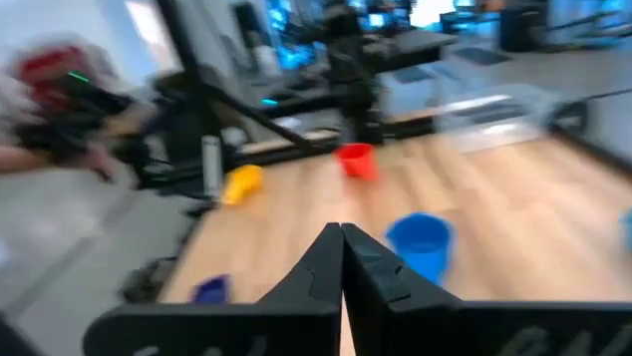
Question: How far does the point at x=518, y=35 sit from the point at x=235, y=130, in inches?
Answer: Looks like 220.3 inches.

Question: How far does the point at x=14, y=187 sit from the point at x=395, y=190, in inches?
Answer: Looks like 212.7 inches.

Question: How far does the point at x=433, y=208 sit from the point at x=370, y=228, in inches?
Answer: Looks like 4.3 inches.

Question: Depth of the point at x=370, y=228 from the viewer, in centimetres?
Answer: I'd estimate 51.7 centimetres.

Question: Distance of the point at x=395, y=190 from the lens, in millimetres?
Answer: Close to 599 millimetres.

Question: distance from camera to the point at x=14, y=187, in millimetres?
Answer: Looks like 4140 millimetres.

